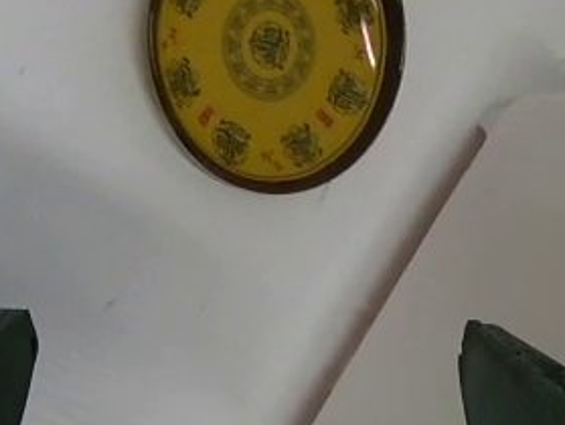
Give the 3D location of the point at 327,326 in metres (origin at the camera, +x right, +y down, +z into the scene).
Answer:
(0.025, 0.066, 0.454)

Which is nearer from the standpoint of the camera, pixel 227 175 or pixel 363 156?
pixel 227 175

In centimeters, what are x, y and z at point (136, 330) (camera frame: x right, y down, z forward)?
(-7.2, 5.8, 38.9)

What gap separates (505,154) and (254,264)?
0.162 metres

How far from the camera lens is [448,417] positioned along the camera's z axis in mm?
383

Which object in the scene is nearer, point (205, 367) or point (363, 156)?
point (205, 367)

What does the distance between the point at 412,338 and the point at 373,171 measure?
9.7 centimetres

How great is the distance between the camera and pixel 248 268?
1.375ft

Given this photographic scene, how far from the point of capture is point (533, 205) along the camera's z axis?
0.418m

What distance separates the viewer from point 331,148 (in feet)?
1.400

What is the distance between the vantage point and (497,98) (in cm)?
50.1

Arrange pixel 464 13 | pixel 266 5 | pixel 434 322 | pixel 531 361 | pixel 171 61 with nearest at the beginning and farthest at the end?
pixel 531 361 → pixel 171 61 → pixel 266 5 → pixel 434 322 → pixel 464 13

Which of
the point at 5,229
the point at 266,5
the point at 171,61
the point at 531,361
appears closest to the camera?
the point at 531,361

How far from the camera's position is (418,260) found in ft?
1.555

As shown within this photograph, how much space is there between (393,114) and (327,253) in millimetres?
89

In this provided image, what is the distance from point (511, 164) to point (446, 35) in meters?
0.086

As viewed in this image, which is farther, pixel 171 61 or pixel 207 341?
pixel 207 341

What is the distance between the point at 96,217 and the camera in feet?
1.211

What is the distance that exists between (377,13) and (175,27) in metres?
0.118

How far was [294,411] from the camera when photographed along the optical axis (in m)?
0.450

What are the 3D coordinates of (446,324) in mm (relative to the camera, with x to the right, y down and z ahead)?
(87, 60, 422)

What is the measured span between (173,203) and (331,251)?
0.103m

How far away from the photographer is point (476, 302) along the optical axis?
41.0 centimetres
